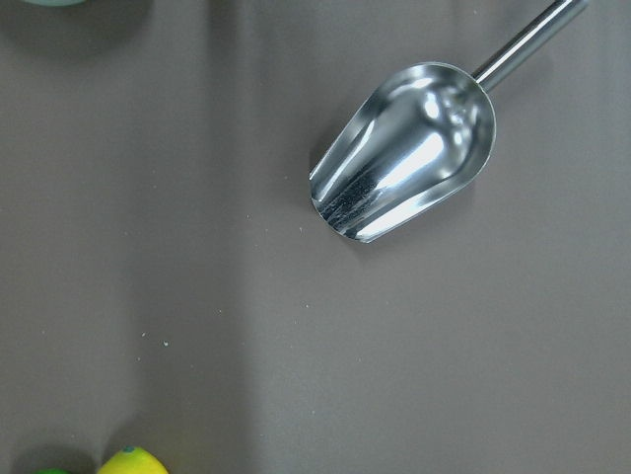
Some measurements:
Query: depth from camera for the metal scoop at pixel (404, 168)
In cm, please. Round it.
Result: About 35cm.
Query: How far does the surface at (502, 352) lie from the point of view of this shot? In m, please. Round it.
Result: About 0.38m.
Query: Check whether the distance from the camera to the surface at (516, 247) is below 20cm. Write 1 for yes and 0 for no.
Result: 0
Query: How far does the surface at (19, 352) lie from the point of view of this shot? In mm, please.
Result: About 367mm.
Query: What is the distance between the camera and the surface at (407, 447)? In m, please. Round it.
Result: About 0.38m.
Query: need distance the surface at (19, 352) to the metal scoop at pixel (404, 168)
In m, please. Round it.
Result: About 0.34m.
